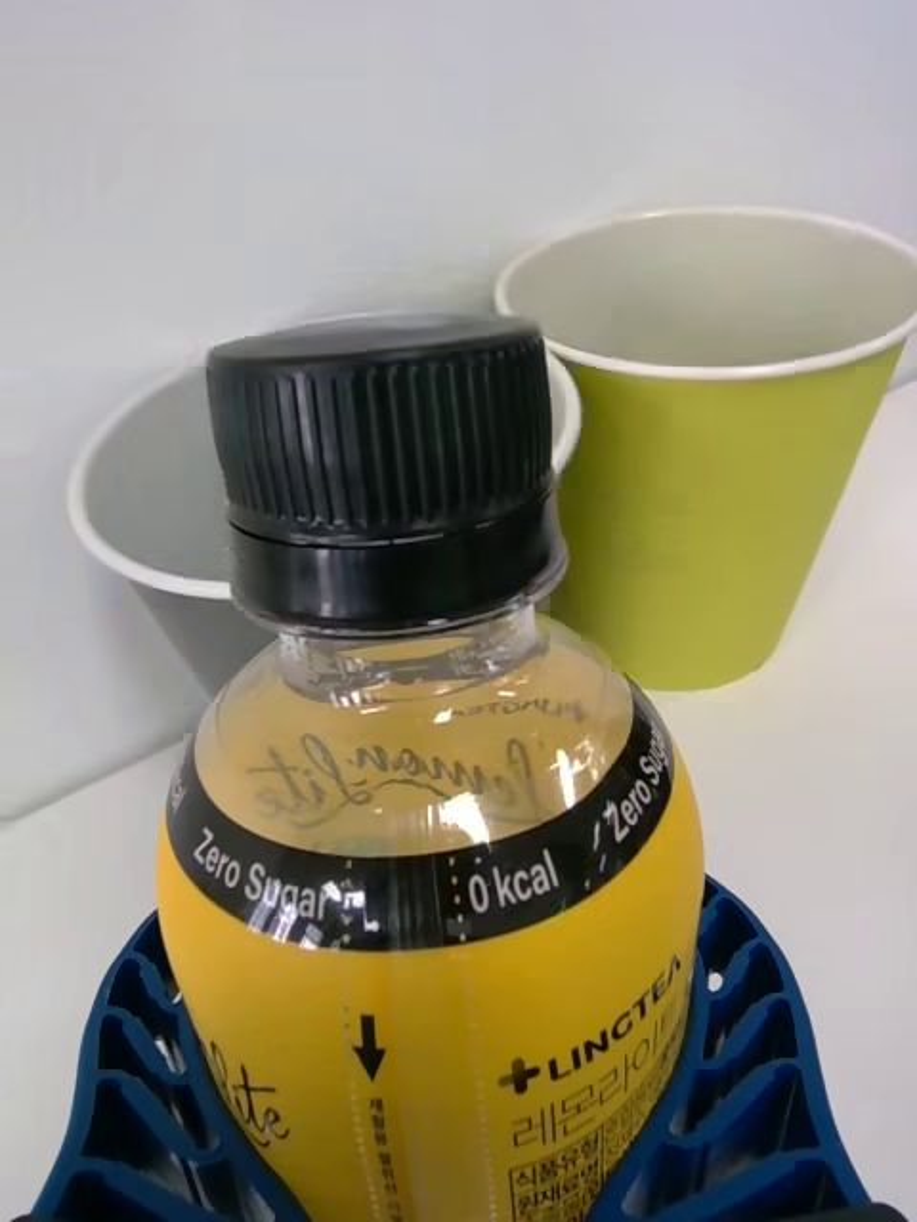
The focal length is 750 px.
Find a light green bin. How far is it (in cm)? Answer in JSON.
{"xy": [726, 497], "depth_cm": 34.9}
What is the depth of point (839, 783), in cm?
41.3
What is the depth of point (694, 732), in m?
0.450
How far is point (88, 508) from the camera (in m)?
0.296
